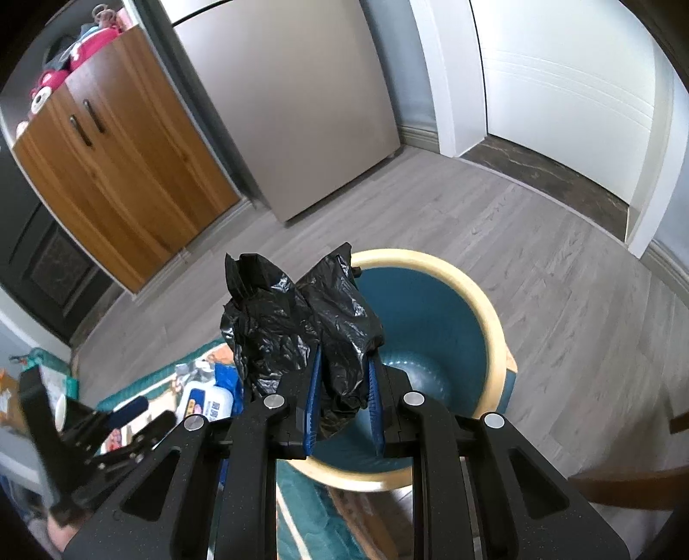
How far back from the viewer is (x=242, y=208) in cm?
96.2

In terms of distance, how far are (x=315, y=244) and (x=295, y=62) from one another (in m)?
0.553

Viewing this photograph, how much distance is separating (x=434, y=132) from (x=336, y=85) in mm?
406

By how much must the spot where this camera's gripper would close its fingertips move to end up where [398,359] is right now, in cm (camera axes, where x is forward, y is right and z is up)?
(35.1, 9.9, -10.4)

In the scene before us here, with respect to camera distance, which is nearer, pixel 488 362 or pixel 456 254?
pixel 488 362

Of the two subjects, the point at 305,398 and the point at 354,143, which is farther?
the point at 354,143

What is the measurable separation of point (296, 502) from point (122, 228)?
0.973 meters

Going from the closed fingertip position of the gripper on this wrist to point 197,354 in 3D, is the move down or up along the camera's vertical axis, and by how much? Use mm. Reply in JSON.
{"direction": "down", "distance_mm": 66}

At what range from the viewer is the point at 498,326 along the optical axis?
0.706 feet

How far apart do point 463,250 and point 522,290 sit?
0.579 feet

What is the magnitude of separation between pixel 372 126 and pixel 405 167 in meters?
0.196

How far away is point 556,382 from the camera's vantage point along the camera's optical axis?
0.360 m

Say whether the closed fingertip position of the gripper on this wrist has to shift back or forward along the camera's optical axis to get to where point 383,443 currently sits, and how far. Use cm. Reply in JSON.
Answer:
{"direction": "back", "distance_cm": 6.5}

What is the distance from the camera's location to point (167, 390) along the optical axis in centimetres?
32.3

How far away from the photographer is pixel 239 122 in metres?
0.564

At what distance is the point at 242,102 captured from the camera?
533 mm

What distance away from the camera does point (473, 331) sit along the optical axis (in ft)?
0.839

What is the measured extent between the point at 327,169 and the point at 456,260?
0.498 metres

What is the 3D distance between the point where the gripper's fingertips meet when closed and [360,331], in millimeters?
17

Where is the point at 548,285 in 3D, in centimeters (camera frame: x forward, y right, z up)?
(47.6, 46.5, -0.1)

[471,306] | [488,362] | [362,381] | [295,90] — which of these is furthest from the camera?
[295,90]

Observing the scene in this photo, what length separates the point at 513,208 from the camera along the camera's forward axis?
0.634 meters

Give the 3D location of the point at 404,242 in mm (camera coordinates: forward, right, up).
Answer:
(675, 156, 111)

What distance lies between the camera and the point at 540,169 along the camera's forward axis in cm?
69.6

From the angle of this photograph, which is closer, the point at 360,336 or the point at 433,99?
the point at 360,336

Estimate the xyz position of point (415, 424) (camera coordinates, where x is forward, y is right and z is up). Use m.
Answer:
(0.068, 0.021, -0.041)

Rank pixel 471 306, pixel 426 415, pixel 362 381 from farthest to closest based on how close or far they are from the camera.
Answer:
pixel 471 306
pixel 362 381
pixel 426 415
